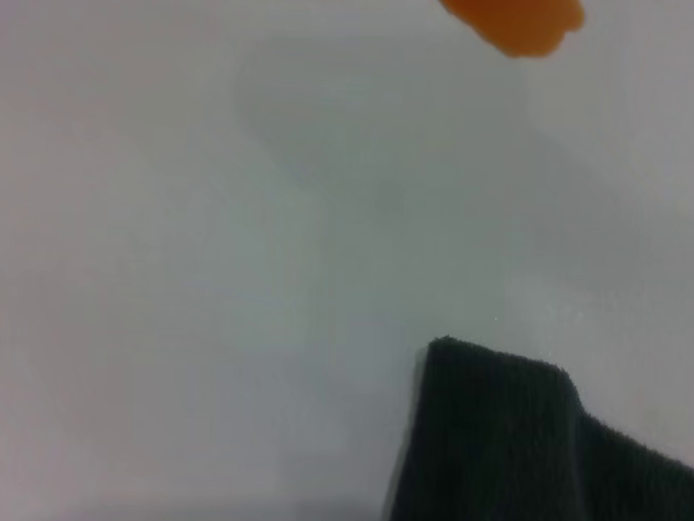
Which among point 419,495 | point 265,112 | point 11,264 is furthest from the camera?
point 265,112

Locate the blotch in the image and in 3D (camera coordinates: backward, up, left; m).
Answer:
(495, 4), at (-0.287, 0.096, -0.055)

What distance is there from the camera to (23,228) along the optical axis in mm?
237

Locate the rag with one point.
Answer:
(532, 465)

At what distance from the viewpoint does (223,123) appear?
25.8 cm

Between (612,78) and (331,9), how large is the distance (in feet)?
0.342

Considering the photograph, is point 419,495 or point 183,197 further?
point 183,197

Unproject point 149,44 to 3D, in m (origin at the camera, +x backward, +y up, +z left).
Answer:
(-0.271, 0.077, 0.070)

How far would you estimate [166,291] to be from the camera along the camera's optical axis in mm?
230

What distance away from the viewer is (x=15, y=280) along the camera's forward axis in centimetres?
22.9

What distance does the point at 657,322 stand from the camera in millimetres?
233

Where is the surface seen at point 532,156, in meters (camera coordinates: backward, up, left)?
(-0.258, 0.035, -0.063)

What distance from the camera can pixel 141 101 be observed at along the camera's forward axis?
0.854ft

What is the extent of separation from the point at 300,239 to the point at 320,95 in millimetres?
57

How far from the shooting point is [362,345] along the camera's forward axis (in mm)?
225

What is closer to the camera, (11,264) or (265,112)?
(11,264)

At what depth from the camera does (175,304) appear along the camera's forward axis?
8.97 inches

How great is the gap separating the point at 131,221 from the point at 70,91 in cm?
5.7

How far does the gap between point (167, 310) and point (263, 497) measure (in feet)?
0.205
